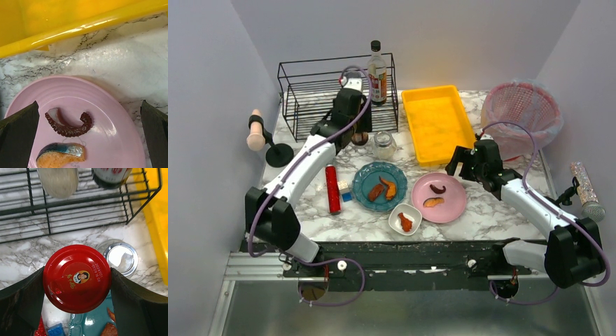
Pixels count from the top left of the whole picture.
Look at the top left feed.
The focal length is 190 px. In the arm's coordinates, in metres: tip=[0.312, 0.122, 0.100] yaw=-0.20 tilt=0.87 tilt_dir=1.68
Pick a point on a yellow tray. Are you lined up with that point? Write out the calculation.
Yellow tray: at (86, 21)
Spot straight below the gripper: (111, 97)
Offset right in the image ≈ -0.011 m
Offset up in the image ≈ 0.074 m
Image right, in the arm's axes = (cos(yaw), sin(yaw)) = (cos(-0.20), sin(-0.20)) = (0.980, -0.199)
Image up, in the arm's axes = (-sin(yaw), cos(yaw)) = (0.199, 0.980)
Move = offset right × image right + offset up × image up = -0.011 × (0.980, -0.199) + 0.074 × (0.199, 0.980) = (0.004, 0.075) m
Target = tip + move = (0.312, 0.122) + (0.004, 0.075) = (0.316, 0.197) m
Length of the move = √(0.004² + 0.075²) = 0.075 m
Lined up (within 0.02 m)? 0.075 ≥ 0.02, so no
